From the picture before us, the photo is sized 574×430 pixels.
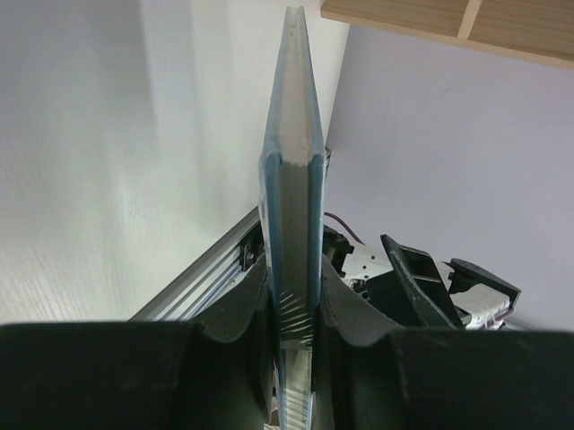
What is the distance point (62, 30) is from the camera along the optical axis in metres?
0.205

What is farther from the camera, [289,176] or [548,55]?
[548,55]

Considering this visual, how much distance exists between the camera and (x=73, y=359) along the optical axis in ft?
0.107

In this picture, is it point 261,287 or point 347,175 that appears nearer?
point 261,287

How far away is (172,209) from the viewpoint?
1.209 ft

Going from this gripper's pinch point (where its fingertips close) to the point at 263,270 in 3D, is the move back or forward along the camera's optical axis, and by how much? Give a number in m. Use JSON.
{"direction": "back", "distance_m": 0.032}

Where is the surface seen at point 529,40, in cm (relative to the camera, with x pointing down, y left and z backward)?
(-22.9, -31.1, -45.3)

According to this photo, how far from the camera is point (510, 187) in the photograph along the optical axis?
0.740m

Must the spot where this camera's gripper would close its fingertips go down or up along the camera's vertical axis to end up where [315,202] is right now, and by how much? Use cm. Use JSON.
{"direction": "up", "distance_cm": 2.2}

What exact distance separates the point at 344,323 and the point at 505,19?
0.559 m

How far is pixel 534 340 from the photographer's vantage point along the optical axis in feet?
0.106

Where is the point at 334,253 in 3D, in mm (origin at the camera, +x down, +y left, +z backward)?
(64, -72, -582)

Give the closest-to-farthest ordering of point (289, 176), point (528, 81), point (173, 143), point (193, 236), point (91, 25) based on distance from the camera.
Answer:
point (289, 176)
point (91, 25)
point (173, 143)
point (193, 236)
point (528, 81)

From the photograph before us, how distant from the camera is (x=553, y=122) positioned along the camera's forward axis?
647mm

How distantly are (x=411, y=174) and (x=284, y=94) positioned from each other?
0.787 metres

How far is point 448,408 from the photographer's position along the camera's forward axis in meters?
0.029

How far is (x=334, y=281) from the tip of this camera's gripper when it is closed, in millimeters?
45

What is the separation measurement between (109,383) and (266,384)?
65 millimetres

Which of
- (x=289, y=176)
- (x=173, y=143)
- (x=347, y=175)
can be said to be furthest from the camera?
(x=347, y=175)

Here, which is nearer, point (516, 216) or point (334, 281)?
point (334, 281)

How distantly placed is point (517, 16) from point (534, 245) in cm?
52.4

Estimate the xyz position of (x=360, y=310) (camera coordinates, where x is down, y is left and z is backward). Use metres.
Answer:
(0.023, -0.016, -0.084)

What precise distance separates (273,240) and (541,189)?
823 mm

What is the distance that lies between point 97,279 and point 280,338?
0.268m

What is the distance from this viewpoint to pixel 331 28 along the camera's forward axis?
1.935ft

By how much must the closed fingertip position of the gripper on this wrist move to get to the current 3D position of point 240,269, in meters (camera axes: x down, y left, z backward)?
(0.073, 0.088, -0.452)

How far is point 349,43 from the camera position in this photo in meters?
0.722
